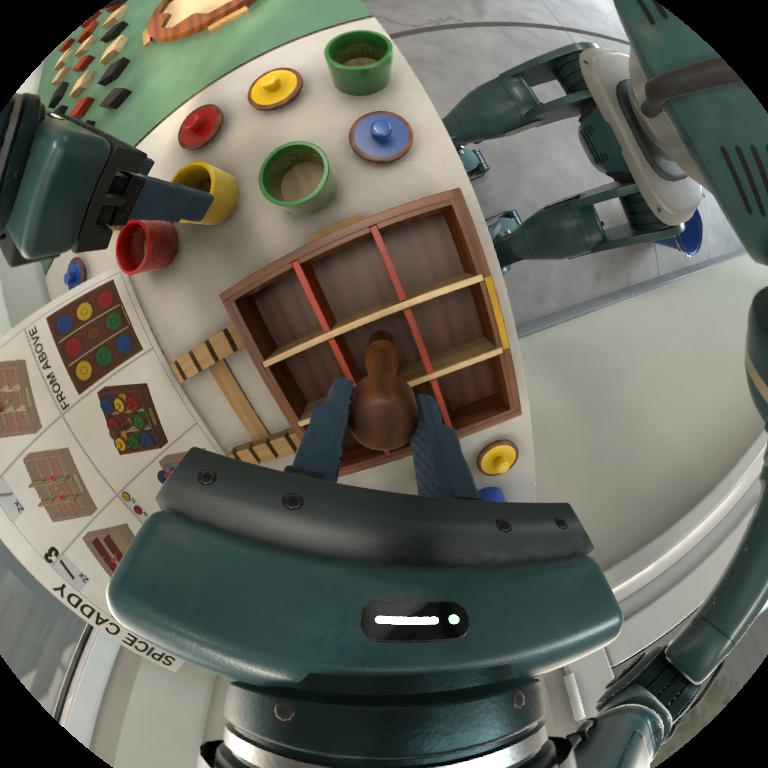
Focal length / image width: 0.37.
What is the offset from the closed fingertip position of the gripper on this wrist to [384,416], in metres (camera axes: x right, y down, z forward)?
(0.001, 0.005, -0.026)

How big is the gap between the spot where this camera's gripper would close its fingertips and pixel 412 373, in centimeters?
9.0

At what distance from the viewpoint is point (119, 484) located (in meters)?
0.19

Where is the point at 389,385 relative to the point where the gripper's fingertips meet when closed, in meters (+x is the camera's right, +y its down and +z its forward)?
(0.003, -0.009, -0.023)

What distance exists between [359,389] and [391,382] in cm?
1.6

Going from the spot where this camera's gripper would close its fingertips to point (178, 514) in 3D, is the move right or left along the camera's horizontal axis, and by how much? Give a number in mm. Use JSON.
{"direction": "left", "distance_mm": 41}

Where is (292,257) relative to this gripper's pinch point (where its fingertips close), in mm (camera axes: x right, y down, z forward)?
(-65, -101, 30)

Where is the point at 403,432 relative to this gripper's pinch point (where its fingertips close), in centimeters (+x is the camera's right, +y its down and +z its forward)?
(1.0, 1.3, -2.2)

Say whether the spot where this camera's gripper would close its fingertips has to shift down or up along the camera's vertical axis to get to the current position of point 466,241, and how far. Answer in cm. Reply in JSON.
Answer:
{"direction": "up", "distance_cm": 11.2}

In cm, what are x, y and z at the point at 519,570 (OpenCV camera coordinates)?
(2.9, 4.1, 4.7)

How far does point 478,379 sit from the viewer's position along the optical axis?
262 millimetres

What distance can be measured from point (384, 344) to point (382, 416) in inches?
3.52

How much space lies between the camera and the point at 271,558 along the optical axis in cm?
4.1

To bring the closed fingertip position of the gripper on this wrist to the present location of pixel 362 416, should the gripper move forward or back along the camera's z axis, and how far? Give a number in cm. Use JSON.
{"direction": "back", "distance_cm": 2.6}

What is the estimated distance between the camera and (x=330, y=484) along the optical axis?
62mm

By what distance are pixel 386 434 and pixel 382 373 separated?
31 mm

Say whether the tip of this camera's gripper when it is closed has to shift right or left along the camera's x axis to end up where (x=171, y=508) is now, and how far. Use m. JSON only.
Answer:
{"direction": "left", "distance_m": 0.043}

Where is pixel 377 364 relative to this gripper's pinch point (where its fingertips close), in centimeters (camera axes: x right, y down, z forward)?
(-0.3, -2.2, 2.4)

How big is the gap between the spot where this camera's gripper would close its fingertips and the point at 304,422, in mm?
114

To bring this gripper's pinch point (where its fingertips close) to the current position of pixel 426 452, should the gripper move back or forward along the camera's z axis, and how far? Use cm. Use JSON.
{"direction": "back", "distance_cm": 4.1}
